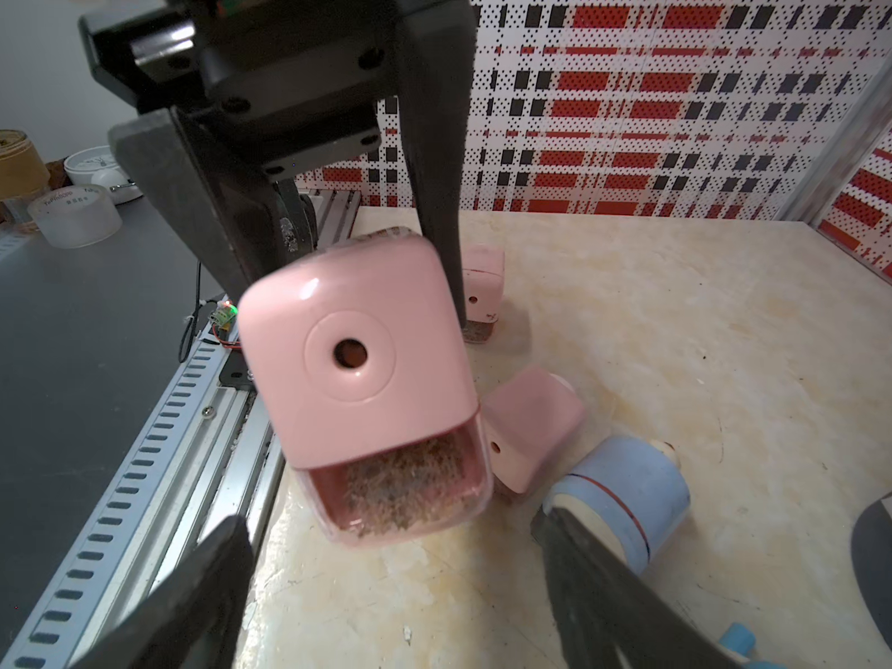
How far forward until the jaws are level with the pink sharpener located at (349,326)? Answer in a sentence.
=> Moving straight along its axis, the tool tip reaches the level of the pink sharpener located at (349,326) after 1.9 centimetres.
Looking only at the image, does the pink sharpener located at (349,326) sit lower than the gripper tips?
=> No.
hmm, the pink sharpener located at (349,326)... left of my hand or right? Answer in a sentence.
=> The side of the gripper that the pink sharpener located at (349,326) is on is the left.
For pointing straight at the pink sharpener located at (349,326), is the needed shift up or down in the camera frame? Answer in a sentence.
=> Aiming the end effector at the pink sharpener located at (349,326) requires, in the camera image, a move up.
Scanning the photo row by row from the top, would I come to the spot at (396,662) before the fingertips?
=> No.
